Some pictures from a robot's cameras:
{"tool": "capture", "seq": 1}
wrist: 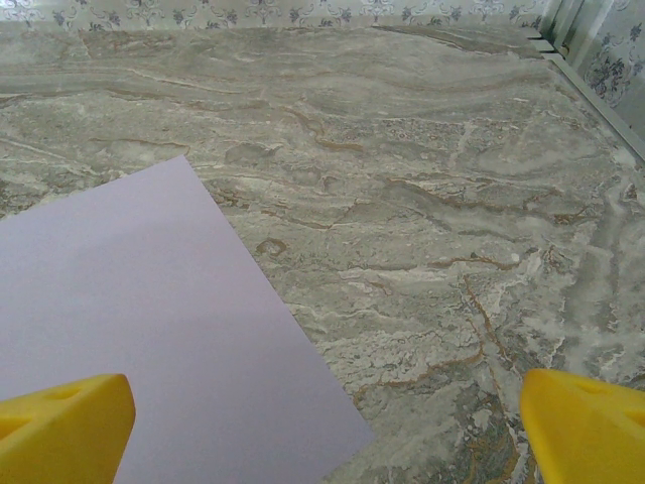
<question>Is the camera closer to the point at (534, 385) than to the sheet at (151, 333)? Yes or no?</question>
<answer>yes</answer>
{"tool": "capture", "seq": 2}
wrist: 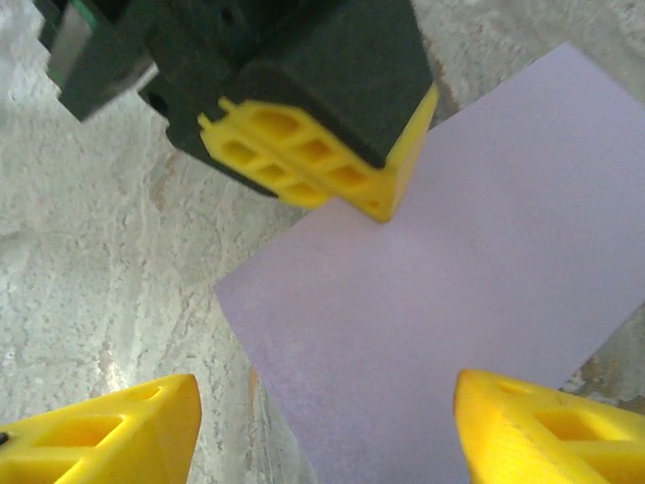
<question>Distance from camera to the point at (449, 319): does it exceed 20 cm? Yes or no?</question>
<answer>no</answer>
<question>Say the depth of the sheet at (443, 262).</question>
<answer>12.9 cm</answer>
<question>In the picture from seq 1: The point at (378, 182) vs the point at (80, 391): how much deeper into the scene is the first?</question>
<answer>15.2 cm</answer>
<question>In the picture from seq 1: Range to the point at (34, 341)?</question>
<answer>16.7 cm</answer>
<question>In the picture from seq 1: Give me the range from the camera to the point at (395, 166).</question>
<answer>24.2 cm</answer>
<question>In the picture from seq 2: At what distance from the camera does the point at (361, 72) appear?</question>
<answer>8.6 cm</answer>
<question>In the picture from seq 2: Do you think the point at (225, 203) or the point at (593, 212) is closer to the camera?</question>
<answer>the point at (593, 212)</answer>
